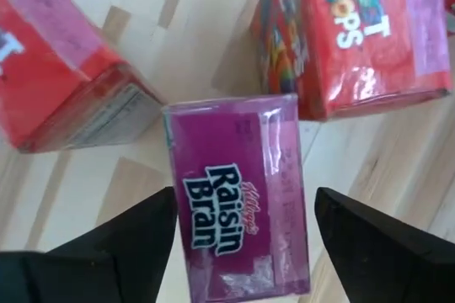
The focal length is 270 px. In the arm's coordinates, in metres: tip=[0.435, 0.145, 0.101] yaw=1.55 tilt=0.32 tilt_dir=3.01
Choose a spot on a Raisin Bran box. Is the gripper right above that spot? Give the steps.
Raisin Bran box: pixel (232, 135)
Spot straight below the gripper: (246, 199)
Gap right in the picture ≈ -0.008 m
Gap up in the picture ≈ 0.025 m
Picture right, in the arm's axes = (cos(yaw), sin(yaw)) = (cos(1.55), sin(1.55)) = (0.021, 1.000)
Picture up, in the arm's axes = (-sin(yaw), cos(yaw)) = (-1.000, 0.021)
Move = gap right × picture right + gap up × picture up = -0.008 × (0.021, 1.000) + 0.025 × (-1.000, 0.021) = (-0.025, -0.007) m
Goal = tip + move = (0.435, 0.145) + (-0.025, -0.007) = (0.410, 0.138) m
Length of the move = √((-0.025)² + (-0.007)²) = 0.026 m
Lined up (within 0.02 m)? 0.026 ≥ 0.02, so no
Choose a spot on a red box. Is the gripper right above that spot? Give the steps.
Red box: pixel (62, 97)
Spot straight below the gripper: (246, 199)
Gap right in the picture ≈ -0.059 m
Gap up in the picture ≈ 0.037 m
Picture right, in the arm's axes = (cos(yaw), sin(yaw)) = (cos(1.55), sin(1.55)) = (0.021, 1.000)
Picture up, in the arm's axes = (-sin(yaw), cos(yaw)) = (-1.000, 0.021)
Move = gap right × picture right + gap up × picture up = -0.059 × (0.021, 1.000) + 0.037 × (-1.000, 0.021) = (-0.038, -0.058) m
Goal = tip + move = (0.435, 0.145) + (-0.038, -0.058) = (0.397, 0.087) m
Length of the move = √((-0.038)² + (-0.058)²) = 0.069 m
Lined up (within 0.02 m)? 0.069 ≥ 0.02, so no
